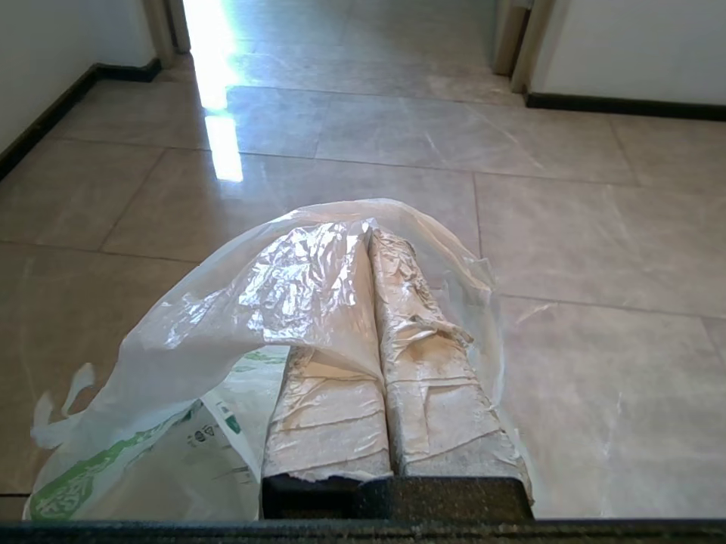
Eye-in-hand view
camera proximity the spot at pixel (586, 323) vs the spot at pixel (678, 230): the spot at pixel (586, 323)
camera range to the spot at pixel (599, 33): 136.6 centimetres
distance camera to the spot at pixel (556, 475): 74.6 centimetres
